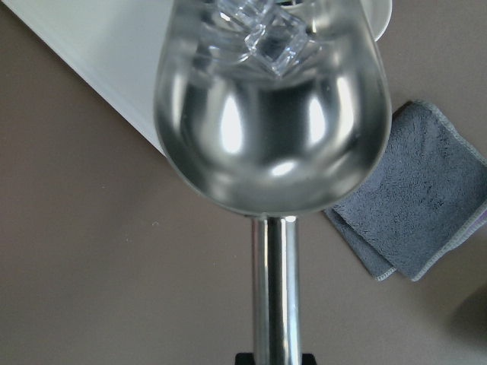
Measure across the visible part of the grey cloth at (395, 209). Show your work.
Physical size ~ 13.7 cm
Edge pixels: (353, 250), (467, 142)
Size in the image = sqrt((467 - 353)**2 + (250 - 142)**2) = 157 px
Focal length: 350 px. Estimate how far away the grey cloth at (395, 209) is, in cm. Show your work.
Depth = focal length * physical size / size in the image = 350 * 13.7 / 157 = 30.5 cm
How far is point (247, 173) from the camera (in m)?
0.139
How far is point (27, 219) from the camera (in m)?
0.303
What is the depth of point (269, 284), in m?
0.110
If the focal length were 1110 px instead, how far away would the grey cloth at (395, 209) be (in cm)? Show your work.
Depth = focal length * physical size / size in the image = 1110 * 13.7 / 157 = 96.9 cm
